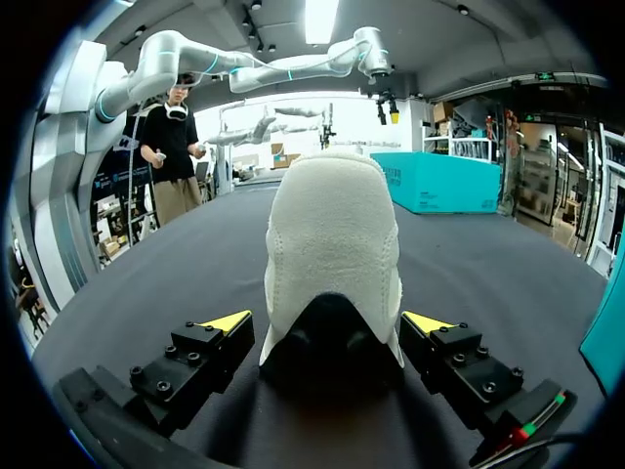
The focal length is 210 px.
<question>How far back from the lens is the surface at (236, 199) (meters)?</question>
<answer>0.692m.</answer>
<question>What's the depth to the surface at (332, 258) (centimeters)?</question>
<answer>7.1cm.</answer>
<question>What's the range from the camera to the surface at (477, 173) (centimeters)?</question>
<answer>40.1cm.</answer>
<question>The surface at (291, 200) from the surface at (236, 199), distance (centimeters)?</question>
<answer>71.1cm.</answer>
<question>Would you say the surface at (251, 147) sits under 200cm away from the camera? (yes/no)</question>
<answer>No.</answer>
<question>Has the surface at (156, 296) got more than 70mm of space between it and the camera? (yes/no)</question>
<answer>Yes.</answer>
